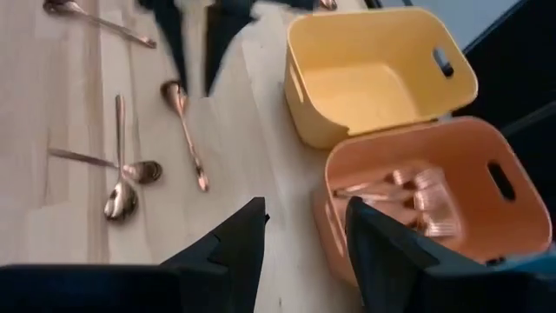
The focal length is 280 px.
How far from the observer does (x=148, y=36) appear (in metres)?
0.491

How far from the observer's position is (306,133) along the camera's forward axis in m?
0.430

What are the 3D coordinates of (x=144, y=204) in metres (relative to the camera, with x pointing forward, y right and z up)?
(0.386, -0.186, -0.064)

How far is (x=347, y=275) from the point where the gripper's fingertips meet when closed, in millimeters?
260

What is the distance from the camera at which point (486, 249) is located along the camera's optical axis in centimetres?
39.3

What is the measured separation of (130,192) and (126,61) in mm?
230

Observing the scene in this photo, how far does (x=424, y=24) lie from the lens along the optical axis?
0.470 m

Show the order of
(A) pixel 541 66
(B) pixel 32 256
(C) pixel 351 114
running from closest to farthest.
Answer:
1. (B) pixel 32 256
2. (C) pixel 351 114
3. (A) pixel 541 66

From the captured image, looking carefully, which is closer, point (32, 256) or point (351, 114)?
point (32, 256)

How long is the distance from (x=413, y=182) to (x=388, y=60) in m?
0.242

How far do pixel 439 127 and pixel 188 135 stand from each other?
1.191 feet

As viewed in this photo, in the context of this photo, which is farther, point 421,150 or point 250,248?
point 421,150

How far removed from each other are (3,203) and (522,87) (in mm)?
1747

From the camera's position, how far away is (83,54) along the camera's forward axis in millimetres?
456

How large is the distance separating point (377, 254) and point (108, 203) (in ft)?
1.298

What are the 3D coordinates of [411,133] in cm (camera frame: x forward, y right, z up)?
(37.0, 17.5, 3.3)

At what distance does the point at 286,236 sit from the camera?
40.3 centimetres

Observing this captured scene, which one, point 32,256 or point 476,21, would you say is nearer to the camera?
point 32,256

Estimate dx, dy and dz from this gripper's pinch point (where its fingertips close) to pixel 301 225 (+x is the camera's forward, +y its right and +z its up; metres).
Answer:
(0.303, 0.021, -0.080)

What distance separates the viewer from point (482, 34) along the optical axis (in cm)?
145.4

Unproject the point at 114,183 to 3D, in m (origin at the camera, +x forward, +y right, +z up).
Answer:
(0.390, -0.231, -0.034)

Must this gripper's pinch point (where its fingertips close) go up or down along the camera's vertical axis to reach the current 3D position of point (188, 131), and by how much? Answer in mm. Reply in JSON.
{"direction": "up", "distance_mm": 60}

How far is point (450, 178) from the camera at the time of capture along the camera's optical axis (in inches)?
18.10

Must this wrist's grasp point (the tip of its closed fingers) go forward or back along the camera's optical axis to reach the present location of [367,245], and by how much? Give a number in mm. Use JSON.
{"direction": "back", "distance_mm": 27}

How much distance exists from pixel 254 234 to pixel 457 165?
0.470 m

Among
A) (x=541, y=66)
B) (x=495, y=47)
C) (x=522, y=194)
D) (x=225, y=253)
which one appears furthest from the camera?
(x=495, y=47)

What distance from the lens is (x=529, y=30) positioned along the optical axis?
4.019 ft
